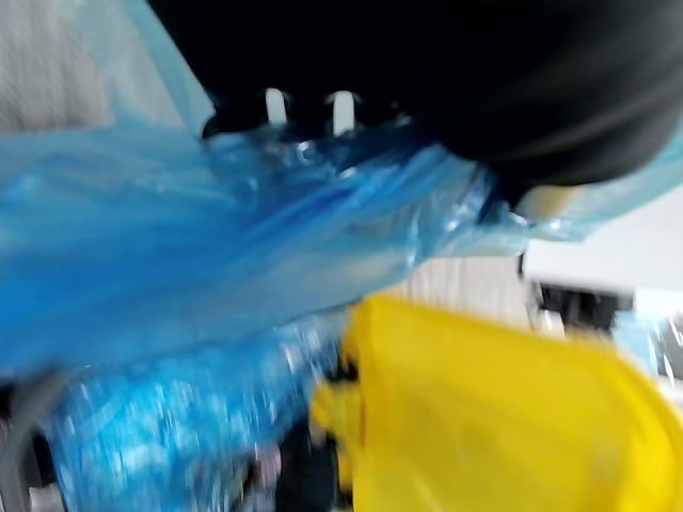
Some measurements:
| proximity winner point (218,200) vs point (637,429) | Point (218,200). |
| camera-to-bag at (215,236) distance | 131 millimeters. |
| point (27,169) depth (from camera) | 174 millimeters. |
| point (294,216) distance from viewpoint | 98 millimeters. |
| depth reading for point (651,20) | 45 millimeters. |
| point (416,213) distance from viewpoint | 105 millimeters. |
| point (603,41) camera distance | 49 millimeters. |
